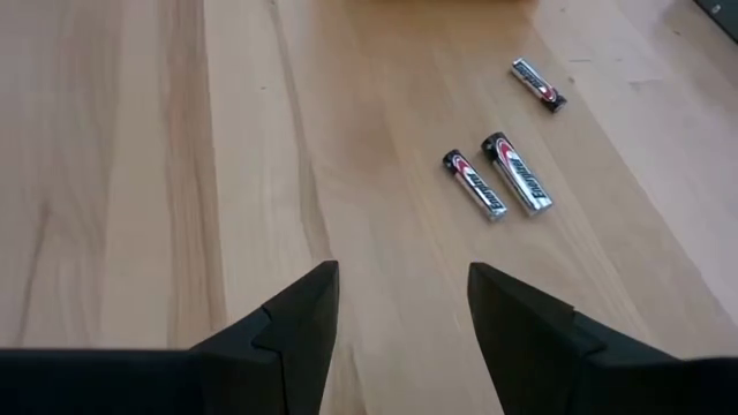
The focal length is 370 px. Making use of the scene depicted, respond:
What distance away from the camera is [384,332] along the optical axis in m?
0.153

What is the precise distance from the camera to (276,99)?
0.206 meters

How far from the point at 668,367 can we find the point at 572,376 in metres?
0.019

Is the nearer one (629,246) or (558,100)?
(629,246)

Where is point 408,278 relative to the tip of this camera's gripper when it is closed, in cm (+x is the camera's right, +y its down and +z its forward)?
(0.7, 1.2, 5.7)

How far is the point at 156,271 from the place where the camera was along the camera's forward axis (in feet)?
0.497

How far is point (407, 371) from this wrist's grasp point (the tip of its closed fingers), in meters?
0.059

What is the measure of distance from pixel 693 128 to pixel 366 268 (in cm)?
24.7

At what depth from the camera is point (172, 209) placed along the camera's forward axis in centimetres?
16.6

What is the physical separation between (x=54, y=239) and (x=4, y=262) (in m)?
0.017

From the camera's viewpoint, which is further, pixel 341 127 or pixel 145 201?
pixel 341 127

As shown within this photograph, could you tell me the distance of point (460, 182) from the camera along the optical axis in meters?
0.196

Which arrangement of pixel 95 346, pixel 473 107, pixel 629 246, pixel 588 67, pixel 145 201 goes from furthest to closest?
pixel 588 67
pixel 473 107
pixel 629 246
pixel 145 201
pixel 95 346

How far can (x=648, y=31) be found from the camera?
0.299m

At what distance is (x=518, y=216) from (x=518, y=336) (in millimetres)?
125

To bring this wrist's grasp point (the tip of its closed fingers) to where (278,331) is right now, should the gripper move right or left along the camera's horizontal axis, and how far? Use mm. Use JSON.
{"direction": "left", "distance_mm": 26}

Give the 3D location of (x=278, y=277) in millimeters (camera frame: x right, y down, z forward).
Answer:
(-39, 28, 158)

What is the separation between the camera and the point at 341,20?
24.9 cm

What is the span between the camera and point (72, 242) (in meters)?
0.152

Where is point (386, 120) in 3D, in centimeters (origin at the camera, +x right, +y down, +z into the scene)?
(1.0, -5.1, 21.0)

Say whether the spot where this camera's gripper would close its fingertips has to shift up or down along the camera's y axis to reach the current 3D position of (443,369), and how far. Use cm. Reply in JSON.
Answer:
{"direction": "down", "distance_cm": 4.5}

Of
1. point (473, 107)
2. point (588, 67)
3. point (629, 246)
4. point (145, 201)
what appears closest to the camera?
point (145, 201)

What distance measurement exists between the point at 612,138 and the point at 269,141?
20.7 cm

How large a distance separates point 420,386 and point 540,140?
157 mm

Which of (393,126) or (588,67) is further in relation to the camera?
(588,67)

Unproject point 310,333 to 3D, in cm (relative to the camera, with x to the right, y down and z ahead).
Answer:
(-1.2, 2.4, 7.3)

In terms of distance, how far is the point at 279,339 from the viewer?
0.061 metres
